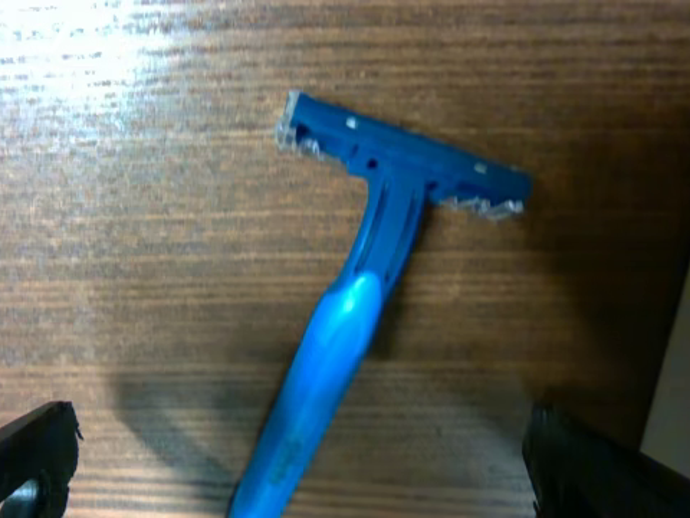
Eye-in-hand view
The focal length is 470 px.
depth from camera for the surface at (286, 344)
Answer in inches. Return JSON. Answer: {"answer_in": 3.9}
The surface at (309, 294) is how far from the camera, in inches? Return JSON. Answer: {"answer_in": 3.7}
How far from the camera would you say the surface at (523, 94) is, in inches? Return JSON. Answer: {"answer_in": 3.2}
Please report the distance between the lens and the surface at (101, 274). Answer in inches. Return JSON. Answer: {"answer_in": 3.5}
